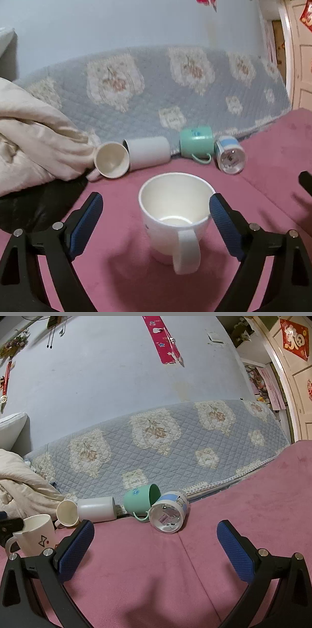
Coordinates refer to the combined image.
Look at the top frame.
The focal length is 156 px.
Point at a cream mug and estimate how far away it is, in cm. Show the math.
Location: (111, 159)
Edges: (104, 143), (109, 178)
Size in pixels = √((109 - 104)² + (178 - 143)²) = 35 px
True size ≈ 8.1 cm
Distance from the camera = focal length · true size / size in pixels = 156 · 8.1 / 35 = 36.1 cm
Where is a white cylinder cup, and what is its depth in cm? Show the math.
Location: (149, 151)
Edges: (147, 137), (151, 166)
Size in pixels = √((151 - 147)² + (166 - 137)²) = 29 px
True size ≈ 7.4 cm
Distance from the camera = focal length · true size / size in pixels = 156 · 7.4 / 29 = 39.8 cm
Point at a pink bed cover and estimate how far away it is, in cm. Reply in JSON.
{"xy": [117, 274], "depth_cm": 15.1}
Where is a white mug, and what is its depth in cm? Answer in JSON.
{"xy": [175, 211], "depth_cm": 16.9}
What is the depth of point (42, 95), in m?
0.397
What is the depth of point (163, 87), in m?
0.496
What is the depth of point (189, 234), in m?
0.111
